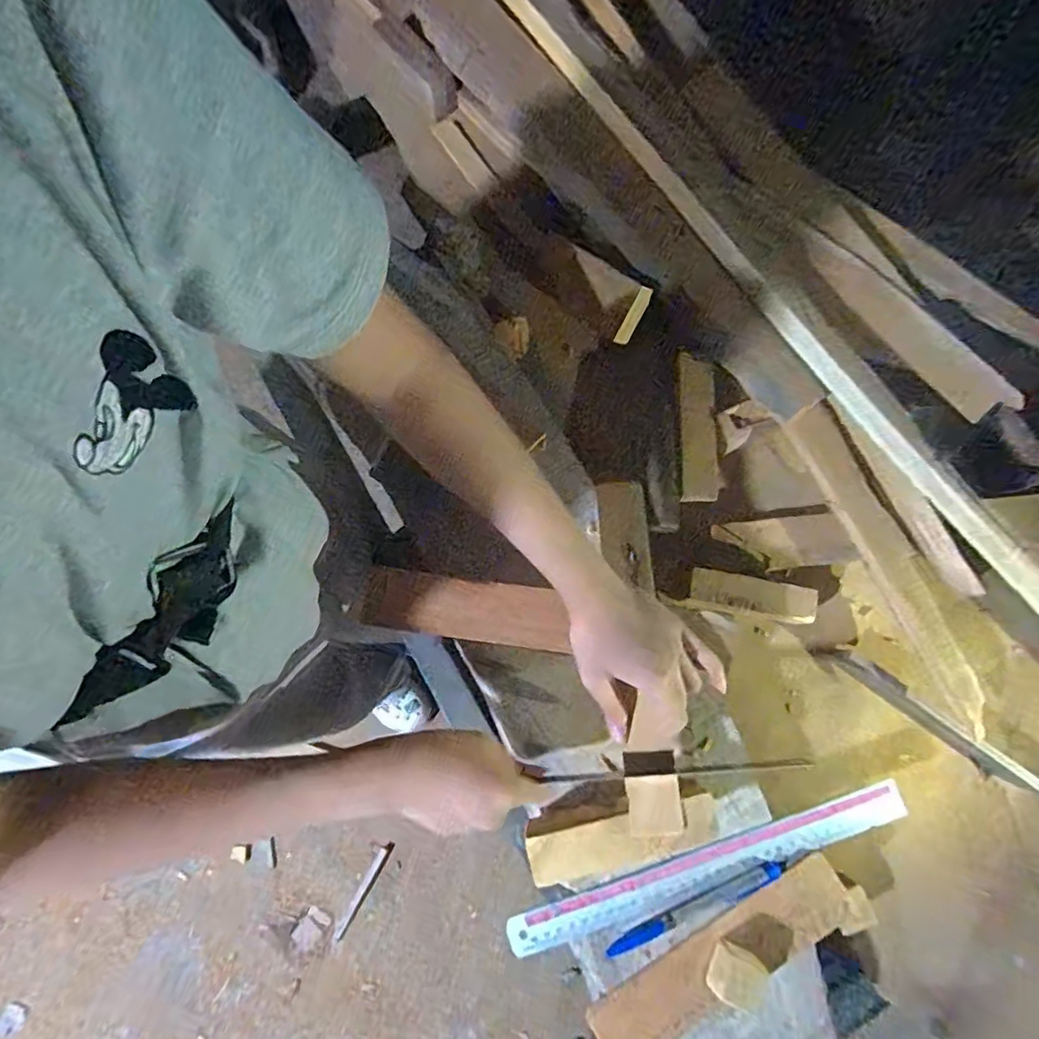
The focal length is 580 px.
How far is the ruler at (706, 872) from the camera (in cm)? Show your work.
Opposite edges: (508, 944), (901, 795)
True size parallel to the image plane ~ 32.8 cm
Apparent size = sqrt((901 - 508)**2 + (944 - 795)**2) = 420 px
Distance from the camera = focal length * true size / apparent size = 580 * 32.8 / 420 = 45.3 cm
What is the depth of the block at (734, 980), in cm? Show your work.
Opposite edges: (708, 964), (766, 991)
True size parallel to the image plane ~ 4.5 cm
Apparent size = sqrt((766 - 708)**2 + (991 - 964)**2) = 64 px
Distance from the camera = focal length * true size / apparent size = 580 * 4.5 / 64 = 40.8 cm
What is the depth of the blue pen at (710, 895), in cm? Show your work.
Opposite edges: (605, 951), (786, 865)
True size parallel to the image plane ~ 15.3 cm
Apparent size = sqrt((786 - 605)**2 + (951 - 865)**2) = 200 px
Distance from the camera = focal length * true size / apparent size = 580 * 15.3 / 200 = 44.4 cm
